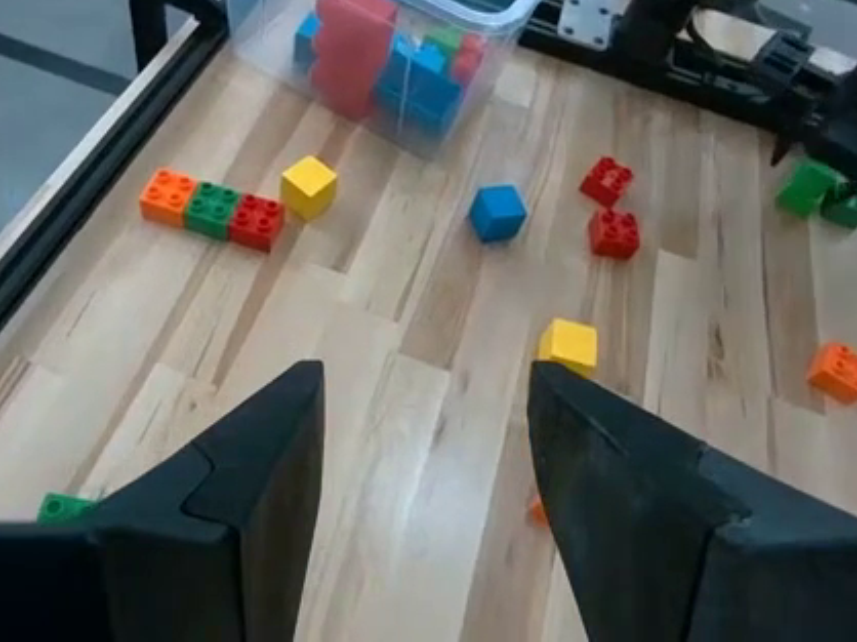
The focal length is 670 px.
If a tool sweeps the yellow cube located at (x=308, y=179) rightward in the camera image, does the yellow cube located at (x=308, y=179) get closer to the blue cube located at (x=499, y=212)?
=> Yes
Using only one horizontal arrow key, which one, right or left, walks a crosshair from the blue cube located at (x=499, y=212) onto the yellow cube located at (x=308, y=179)?
=> Left
